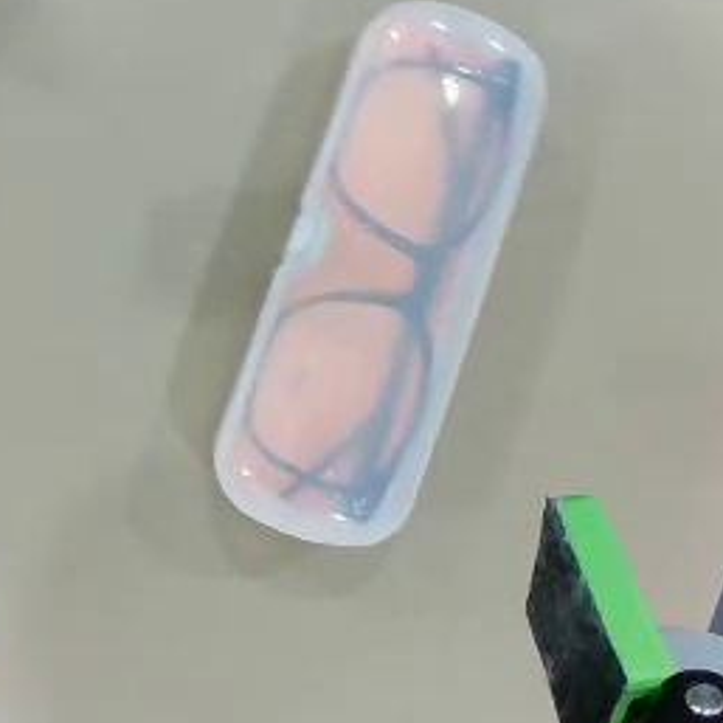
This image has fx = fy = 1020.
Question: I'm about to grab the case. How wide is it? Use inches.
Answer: 2.6 inches

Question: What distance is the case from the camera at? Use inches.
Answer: 12.5 inches

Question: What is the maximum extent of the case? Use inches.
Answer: 6.9 inches

